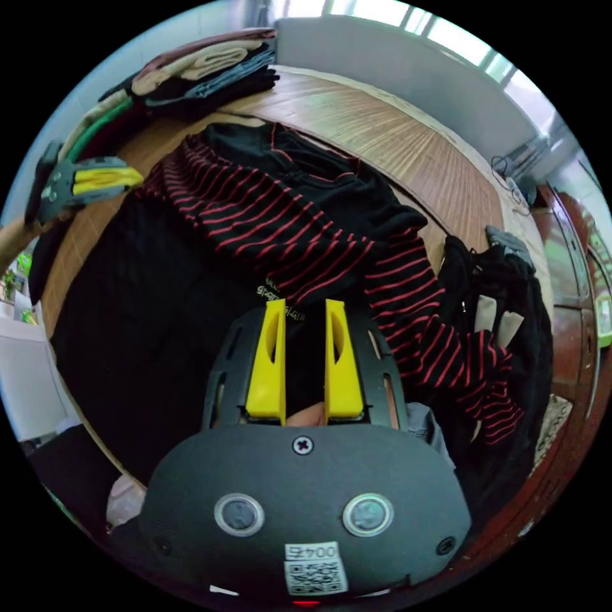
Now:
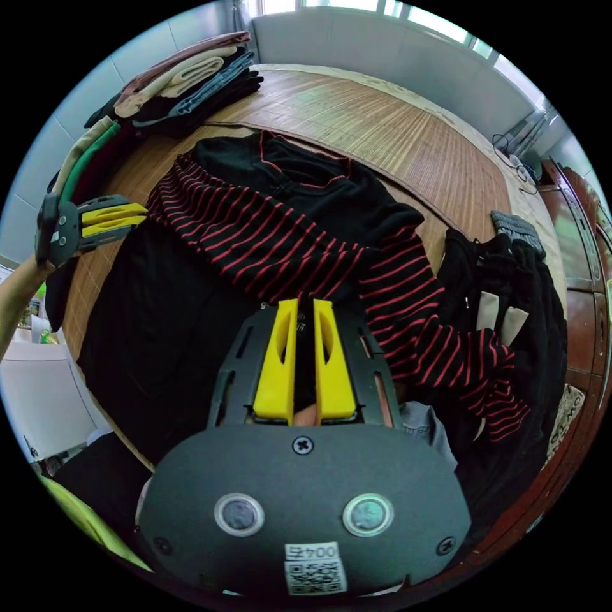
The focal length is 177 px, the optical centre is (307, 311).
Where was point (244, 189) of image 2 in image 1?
[253, 170]
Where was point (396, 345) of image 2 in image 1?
[400, 341]
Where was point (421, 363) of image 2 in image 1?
[423, 361]
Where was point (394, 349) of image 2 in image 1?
[397, 345]
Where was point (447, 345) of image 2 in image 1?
[449, 344]
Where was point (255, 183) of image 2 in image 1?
[264, 168]
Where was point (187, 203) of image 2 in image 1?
[190, 179]
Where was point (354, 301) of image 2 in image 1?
[358, 293]
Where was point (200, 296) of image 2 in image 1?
[191, 275]
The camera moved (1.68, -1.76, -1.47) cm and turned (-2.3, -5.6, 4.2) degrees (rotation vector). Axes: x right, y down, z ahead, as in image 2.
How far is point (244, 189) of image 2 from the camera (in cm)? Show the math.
In image 1: (253, 170)
Lens distortion: too large to triangulate
Depth ≈ 17.2 cm
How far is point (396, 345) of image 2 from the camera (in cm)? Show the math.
In image 1: (400, 341)
Lens distortion: too large to triangulate
Depth ≈ 16.9 cm
